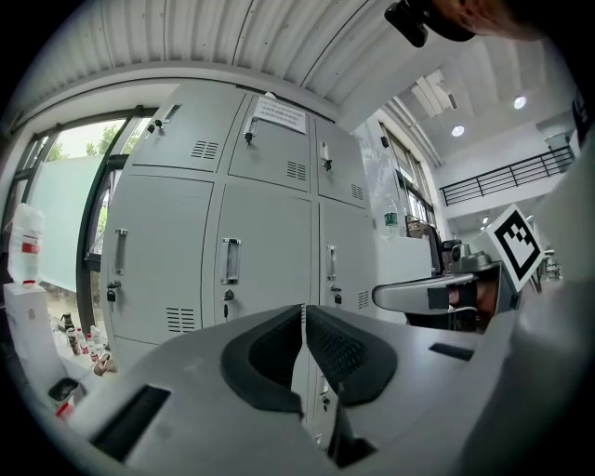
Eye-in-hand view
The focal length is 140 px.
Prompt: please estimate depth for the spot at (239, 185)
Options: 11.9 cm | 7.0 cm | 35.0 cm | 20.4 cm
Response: 35.0 cm

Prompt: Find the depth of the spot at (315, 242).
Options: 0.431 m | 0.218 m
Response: 0.431 m

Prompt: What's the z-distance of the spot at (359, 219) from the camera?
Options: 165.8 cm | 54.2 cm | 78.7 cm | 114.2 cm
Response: 54.2 cm

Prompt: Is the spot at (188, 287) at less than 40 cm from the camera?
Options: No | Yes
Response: Yes

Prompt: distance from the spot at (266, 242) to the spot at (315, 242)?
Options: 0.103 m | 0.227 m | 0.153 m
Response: 0.153 m

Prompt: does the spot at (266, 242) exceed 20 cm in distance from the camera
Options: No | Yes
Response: Yes

